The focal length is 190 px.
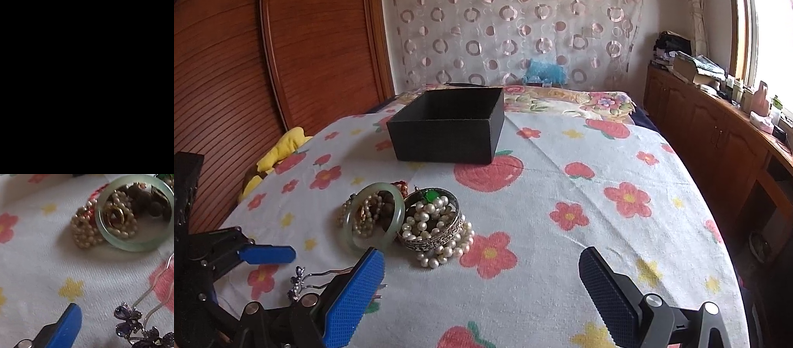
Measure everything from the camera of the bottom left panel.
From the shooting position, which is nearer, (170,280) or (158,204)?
(170,280)

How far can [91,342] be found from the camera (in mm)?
119

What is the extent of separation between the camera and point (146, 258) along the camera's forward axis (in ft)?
0.472

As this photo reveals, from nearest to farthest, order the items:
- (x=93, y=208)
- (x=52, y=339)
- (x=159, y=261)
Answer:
(x=52, y=339) → (x=159, y=261) → (x=93, y=208)

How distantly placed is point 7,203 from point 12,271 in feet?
0.389

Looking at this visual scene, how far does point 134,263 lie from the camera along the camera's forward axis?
144 mm

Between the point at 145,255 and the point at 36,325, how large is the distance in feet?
0.328

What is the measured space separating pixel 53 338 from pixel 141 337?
0.051 metres

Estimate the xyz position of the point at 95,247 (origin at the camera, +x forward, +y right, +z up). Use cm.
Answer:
(16.3, 0.7, 1.1)

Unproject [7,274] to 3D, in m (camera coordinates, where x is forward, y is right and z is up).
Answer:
(0.171, -0.076, -0.013)

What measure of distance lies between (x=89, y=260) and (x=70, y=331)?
6.9cm

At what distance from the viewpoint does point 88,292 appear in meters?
0.140

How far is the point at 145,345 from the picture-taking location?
0.325 feet

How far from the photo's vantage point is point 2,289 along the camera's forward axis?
16.2cm

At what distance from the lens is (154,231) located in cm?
15.7

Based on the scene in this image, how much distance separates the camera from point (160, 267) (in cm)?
13.7

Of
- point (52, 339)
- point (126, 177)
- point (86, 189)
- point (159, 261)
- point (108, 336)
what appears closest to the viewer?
point (52, 339)

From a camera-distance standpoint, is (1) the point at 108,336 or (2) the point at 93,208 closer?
(1) the point at 108,336

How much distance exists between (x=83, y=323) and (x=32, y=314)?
42 mm

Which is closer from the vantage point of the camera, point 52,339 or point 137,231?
point 52,339

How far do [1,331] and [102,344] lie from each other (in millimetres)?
84

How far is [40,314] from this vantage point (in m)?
0.140

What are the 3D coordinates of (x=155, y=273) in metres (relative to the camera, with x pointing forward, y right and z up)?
(0.135, 0.049, -0.010)
